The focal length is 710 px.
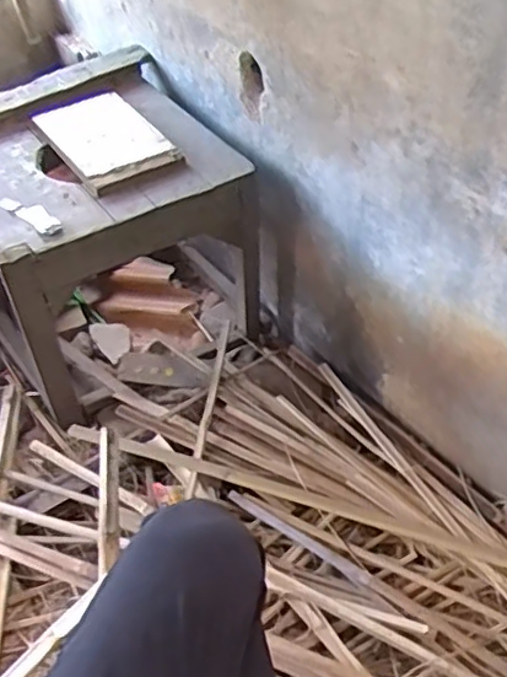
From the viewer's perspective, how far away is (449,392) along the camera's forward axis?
1.050 m

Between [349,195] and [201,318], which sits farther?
[201,318]

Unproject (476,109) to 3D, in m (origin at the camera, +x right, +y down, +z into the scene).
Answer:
(0.243, -0.247, 0.780)

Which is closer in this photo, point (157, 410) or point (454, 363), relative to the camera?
point (454, 363)

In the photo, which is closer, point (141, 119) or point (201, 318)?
point (141, 119)

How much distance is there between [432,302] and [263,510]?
0.410m

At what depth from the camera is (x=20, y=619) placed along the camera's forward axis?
1010mm

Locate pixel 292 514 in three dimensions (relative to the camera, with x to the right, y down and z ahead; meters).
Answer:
(0.061, 0.273, 1.092)

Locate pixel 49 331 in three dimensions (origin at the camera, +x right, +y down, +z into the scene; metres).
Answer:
(-0.312, -0.010, 1.103)

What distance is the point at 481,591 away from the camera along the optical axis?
0.993m

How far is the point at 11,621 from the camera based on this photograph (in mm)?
1007

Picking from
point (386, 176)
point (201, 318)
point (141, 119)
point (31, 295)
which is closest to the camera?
point (386, 176)

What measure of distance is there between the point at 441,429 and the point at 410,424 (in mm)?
65

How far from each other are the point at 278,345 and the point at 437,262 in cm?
50.2

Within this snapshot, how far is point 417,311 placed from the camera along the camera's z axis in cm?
102.1

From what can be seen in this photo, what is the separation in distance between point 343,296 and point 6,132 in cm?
59.8

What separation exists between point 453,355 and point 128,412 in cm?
55.1

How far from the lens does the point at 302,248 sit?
1239mm

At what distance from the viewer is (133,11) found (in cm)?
128.1

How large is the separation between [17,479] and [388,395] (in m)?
0.625

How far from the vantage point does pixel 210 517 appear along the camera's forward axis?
53.4cm

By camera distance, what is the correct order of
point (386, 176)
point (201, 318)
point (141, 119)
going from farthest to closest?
point (201, 318)
point (141, 119)
point (386, 176)

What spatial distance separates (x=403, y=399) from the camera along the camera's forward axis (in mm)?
1161
